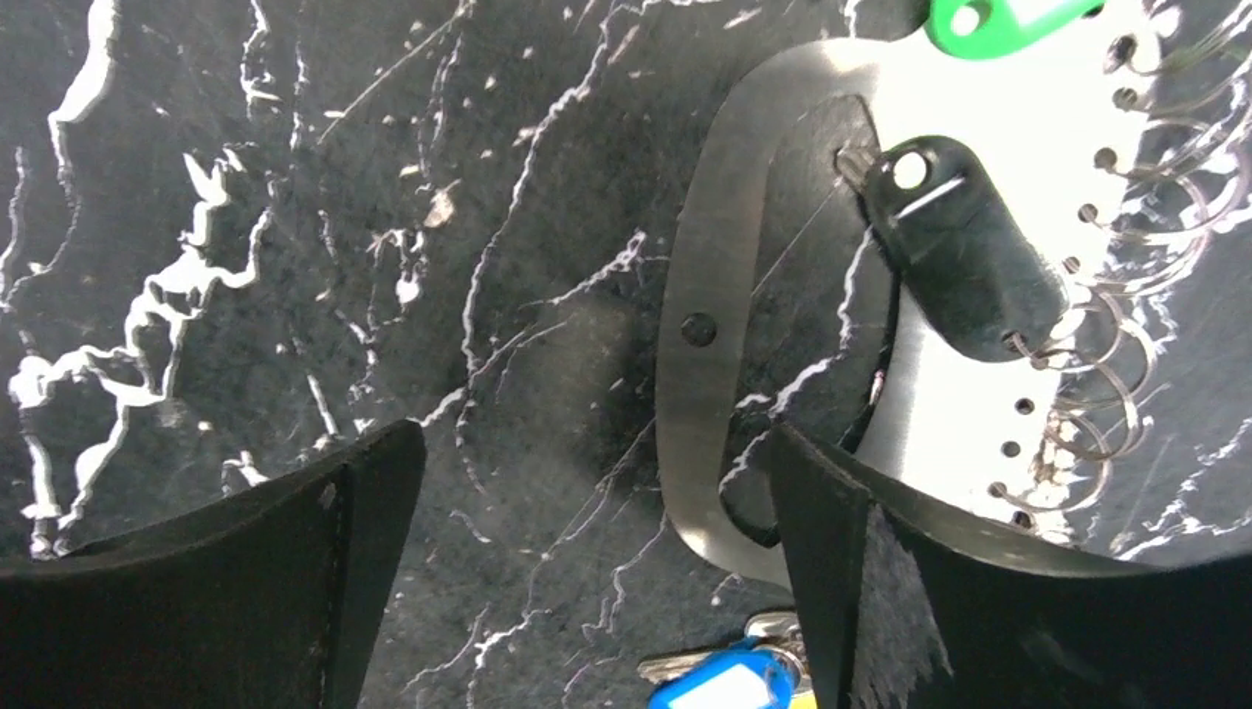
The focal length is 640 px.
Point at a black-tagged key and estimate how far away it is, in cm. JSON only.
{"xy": [984, 284], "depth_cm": 12.9}
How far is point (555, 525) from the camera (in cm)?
17.2
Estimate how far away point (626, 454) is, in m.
0.161
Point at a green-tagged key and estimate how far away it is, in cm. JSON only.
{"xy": [976, 28], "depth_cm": 11.2}
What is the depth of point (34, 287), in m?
0.178
